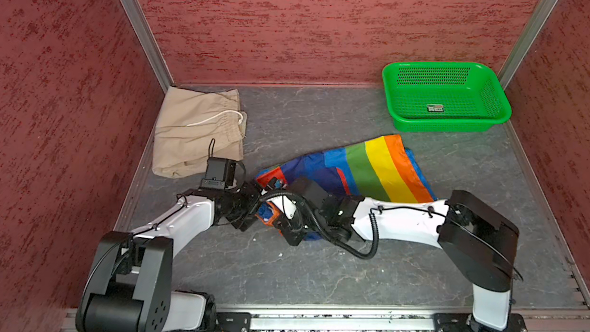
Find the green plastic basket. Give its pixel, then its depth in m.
(464, 97), 1.212 m
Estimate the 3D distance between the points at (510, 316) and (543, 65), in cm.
74.2
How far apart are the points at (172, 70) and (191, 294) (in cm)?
81.6
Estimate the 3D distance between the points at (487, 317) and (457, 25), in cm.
80.2
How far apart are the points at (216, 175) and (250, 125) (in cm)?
39.9
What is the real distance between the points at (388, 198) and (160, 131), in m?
0.72
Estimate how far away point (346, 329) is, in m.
0.77
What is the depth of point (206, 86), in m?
1.24
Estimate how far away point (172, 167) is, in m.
1.00
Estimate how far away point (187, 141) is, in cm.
102.8
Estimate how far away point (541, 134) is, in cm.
104.5
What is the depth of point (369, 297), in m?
0.80
